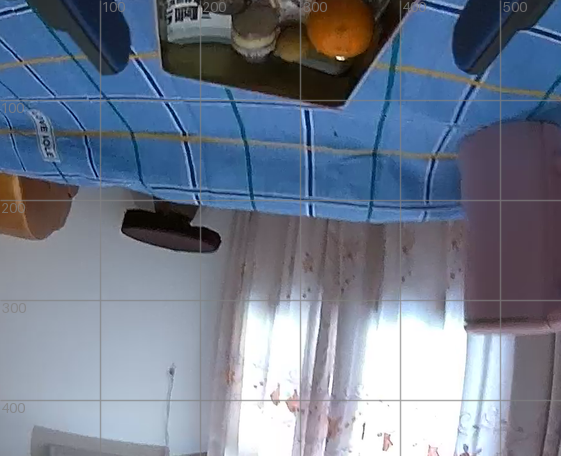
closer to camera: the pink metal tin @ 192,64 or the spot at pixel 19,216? the pink metal tin @ 192,64
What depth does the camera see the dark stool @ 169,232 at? 2.13m
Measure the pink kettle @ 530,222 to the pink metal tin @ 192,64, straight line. 0.34m
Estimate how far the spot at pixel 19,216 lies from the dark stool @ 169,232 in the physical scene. 0.92m
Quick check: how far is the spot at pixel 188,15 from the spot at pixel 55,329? 2.56m
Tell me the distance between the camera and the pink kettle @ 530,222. 0.32m
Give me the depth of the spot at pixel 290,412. 1.73m
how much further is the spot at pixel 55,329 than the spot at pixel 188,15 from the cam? 1.96m
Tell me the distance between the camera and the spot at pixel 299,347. 1.78m
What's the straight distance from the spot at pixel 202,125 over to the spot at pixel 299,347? 1.52m
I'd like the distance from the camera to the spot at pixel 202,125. 0.44m
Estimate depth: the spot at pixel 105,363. 2.33m
